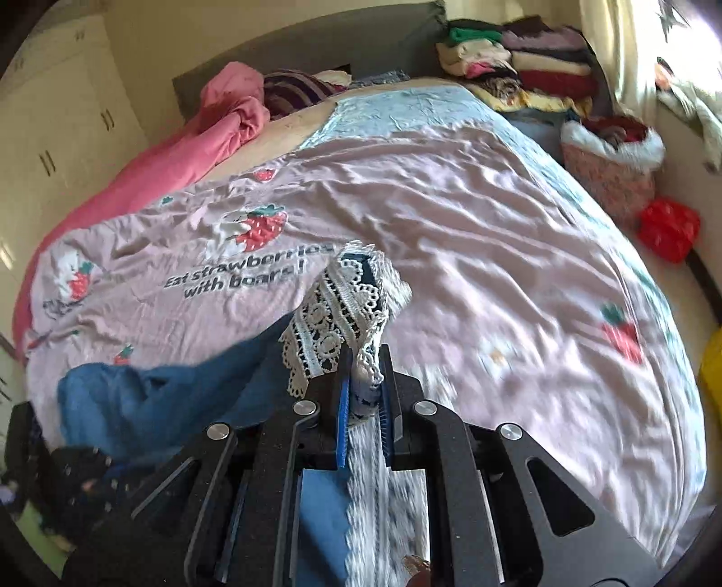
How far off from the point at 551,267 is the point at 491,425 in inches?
6.21

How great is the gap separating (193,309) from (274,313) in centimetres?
12.4

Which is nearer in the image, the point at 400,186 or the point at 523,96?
the point at 400,186

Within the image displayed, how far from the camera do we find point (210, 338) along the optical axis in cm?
27.3

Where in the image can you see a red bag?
[667, 228]

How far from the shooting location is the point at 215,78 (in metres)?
0.872

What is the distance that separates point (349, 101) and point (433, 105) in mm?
436

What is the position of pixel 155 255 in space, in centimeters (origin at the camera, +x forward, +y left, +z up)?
(42.5, 39.5, 6.2)

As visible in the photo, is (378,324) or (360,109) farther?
(360,109)

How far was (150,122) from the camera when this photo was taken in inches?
70.67

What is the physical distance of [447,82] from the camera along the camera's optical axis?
1147mm

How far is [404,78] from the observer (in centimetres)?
136.2

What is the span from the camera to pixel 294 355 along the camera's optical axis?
138 mm

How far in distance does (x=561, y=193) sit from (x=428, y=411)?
0.420 meters

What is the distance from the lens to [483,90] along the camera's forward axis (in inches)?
41.38

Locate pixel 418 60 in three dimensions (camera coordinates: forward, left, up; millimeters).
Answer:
(1360, -382, 1517)

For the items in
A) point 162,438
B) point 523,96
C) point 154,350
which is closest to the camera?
point 162,438

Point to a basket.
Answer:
[613,153]

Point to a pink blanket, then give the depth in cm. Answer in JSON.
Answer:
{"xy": [216, 131], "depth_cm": 83.2}

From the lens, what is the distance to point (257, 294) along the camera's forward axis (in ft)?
1.006
